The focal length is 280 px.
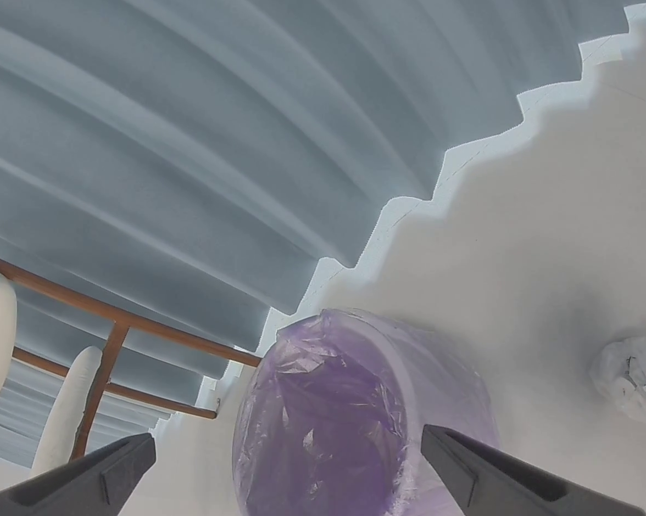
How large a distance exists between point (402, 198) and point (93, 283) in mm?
701

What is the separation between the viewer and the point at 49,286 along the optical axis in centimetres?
35.4

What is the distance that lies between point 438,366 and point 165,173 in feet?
1.754

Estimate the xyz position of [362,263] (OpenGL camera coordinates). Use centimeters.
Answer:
(8.9, -1.2, -63.7)

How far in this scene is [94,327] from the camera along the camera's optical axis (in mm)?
574

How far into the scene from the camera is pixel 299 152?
1.664 ft

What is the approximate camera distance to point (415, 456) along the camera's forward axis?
0.476 feet

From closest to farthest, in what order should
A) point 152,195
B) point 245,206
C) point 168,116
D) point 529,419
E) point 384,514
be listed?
point 384,514 < point 529,419 < point 168,116 < point 152,195 < point 245,206

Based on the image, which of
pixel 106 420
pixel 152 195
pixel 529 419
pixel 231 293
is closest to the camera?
pixel 529 419

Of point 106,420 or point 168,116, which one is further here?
point 106,420

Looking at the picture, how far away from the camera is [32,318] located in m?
0.535

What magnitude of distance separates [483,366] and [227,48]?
0.610m

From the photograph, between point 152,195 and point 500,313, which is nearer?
point 500,313

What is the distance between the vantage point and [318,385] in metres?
0.276

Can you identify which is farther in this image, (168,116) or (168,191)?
(168,191)

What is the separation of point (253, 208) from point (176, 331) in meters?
0.293

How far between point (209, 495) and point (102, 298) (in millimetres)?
610

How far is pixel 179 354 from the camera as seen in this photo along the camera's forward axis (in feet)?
2.339

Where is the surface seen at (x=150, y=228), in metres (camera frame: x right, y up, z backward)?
(-0.316, 0.063, -0.469)

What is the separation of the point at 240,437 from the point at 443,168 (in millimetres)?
598

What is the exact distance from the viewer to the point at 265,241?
616mm

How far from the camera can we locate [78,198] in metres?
0.389

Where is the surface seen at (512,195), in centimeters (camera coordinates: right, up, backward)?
(32.3, 11.3, -44.0)
